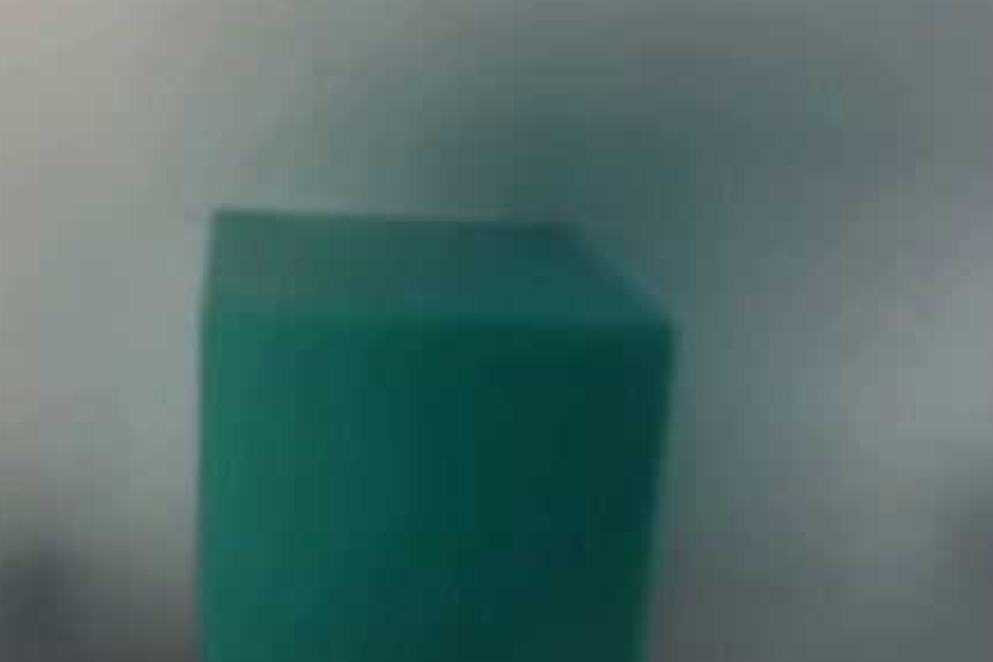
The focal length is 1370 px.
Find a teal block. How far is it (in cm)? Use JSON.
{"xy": [439, 396], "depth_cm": 11.1}
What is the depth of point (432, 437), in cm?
11.2
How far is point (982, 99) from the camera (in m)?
0.160
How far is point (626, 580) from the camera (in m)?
0.119
